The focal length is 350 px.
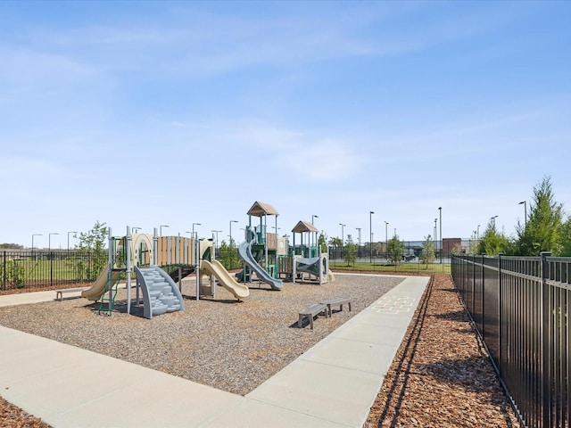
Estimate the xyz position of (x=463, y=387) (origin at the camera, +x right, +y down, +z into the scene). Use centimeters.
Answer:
(258, 252, 510)

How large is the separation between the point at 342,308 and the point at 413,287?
7.70 meters

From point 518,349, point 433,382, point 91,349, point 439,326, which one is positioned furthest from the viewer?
point 439,326

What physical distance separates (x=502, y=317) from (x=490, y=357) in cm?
168

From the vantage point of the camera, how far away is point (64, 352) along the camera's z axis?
264 inches

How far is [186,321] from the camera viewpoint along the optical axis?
9.74m

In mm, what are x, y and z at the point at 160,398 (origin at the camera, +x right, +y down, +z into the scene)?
(-1654, 2431, 4637)

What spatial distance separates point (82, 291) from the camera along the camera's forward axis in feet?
42.1

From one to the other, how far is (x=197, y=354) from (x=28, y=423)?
2914mm

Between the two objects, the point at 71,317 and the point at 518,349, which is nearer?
the point at 518,349

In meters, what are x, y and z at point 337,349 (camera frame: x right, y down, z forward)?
(1.02, 2.66, 6.87)

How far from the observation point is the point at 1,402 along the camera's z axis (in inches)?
179

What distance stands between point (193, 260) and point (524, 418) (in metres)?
11.5

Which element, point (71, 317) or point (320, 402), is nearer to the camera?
point (320, 402)

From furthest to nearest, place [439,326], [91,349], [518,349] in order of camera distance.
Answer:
[439,326], [91,349], [518,349]

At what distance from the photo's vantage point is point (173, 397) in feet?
15.3

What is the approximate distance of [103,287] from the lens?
11.9m

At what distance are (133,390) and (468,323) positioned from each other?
8.51 meters

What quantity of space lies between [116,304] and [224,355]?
25.4 ft

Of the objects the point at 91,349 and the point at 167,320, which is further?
the point at 167,320

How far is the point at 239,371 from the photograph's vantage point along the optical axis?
5652 mm

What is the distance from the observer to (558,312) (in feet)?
9.53

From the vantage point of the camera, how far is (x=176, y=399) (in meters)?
4.57
